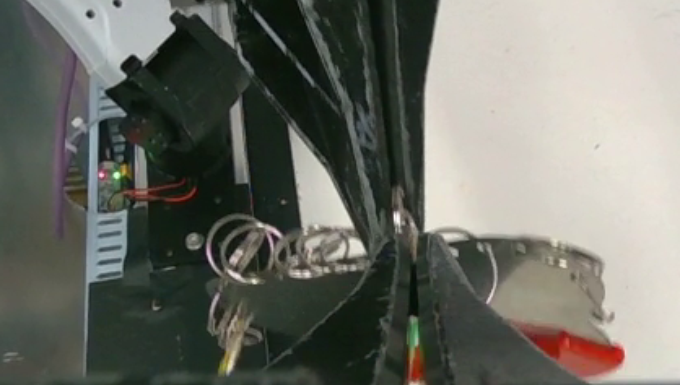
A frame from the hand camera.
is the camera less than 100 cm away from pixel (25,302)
yes
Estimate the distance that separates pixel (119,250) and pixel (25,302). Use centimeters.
approx. 7.4 cm
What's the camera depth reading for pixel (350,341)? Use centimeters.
approx. 8.9 cm
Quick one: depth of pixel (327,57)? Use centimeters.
approx. 16.6 cm
